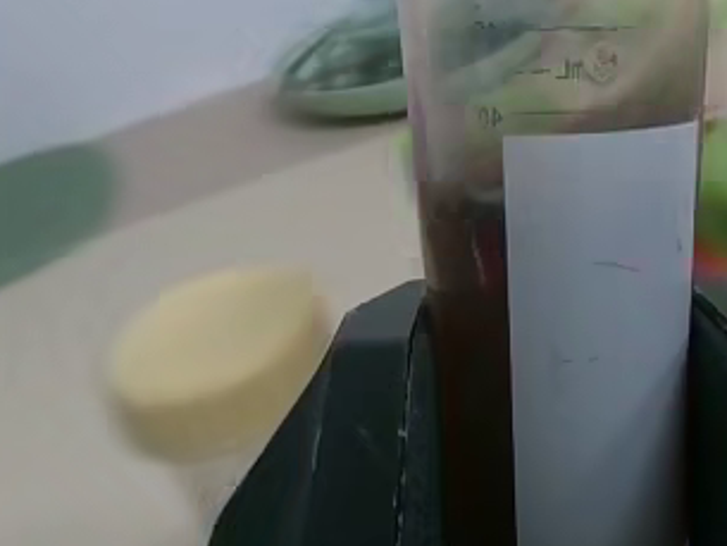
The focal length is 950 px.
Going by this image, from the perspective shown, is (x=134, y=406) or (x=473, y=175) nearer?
(x=473, y=175)

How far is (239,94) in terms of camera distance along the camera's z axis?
27.30 inches

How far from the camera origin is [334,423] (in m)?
0.071

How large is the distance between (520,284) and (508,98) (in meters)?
0.015

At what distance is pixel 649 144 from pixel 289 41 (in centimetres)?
65.5

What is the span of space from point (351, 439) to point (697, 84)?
0.040m

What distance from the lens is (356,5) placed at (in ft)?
2.220

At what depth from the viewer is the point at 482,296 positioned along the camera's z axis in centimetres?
7.9

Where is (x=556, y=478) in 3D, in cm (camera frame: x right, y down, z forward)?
(1.6, 1.7, 8.0)

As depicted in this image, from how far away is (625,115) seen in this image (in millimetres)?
73

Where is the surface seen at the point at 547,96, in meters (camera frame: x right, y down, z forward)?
(0.015, -0.014, 0.073)

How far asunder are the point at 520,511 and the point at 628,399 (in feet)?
0.045

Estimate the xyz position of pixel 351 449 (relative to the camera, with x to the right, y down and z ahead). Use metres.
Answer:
(-0.001, 0.012, 0.068)

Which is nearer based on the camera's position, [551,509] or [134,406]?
[551,509]

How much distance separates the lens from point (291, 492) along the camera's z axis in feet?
0.219

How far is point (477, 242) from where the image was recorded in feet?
0.257

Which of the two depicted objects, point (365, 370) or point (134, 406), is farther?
point (134, 406)

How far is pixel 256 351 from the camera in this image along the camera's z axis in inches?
5.60

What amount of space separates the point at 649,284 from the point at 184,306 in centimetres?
9.5

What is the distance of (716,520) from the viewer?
75 mm

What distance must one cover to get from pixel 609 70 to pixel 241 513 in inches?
1.69
